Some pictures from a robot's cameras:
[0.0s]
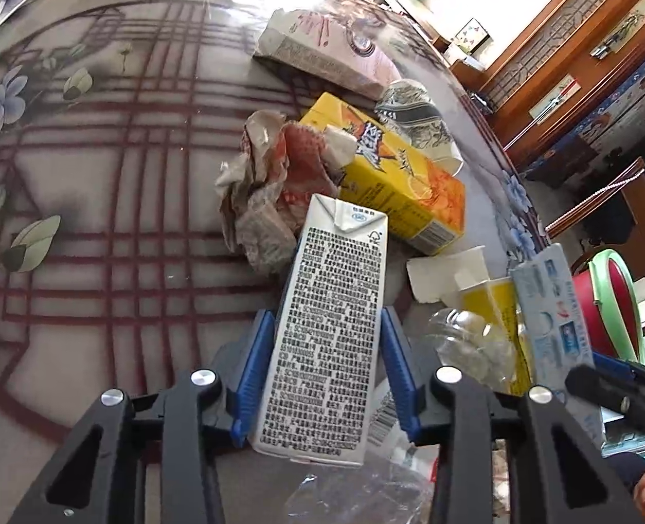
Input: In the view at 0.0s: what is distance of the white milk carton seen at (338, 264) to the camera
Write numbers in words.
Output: Five inches.
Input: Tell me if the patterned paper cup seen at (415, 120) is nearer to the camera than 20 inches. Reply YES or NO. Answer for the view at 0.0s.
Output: YES.
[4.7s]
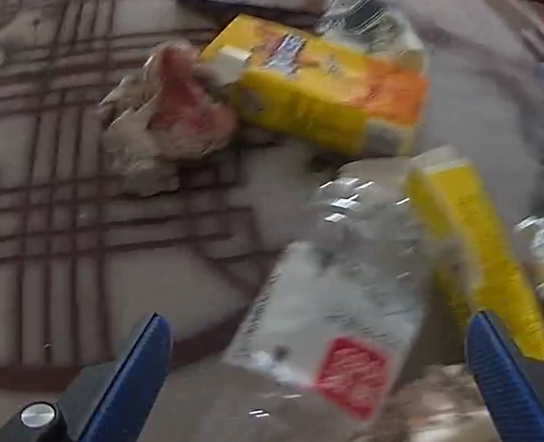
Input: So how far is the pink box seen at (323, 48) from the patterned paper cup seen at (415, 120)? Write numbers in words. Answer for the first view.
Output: Four inches.
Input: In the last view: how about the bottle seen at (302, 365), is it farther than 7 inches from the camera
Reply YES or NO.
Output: NO.
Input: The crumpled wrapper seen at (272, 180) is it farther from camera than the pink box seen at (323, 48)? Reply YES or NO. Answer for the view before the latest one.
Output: NO.
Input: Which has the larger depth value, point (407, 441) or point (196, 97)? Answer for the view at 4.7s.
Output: Point (196, 97).
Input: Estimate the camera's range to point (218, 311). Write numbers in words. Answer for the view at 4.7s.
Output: Eight inches.
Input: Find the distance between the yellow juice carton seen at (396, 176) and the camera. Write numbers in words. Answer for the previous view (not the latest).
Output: Eight inches.
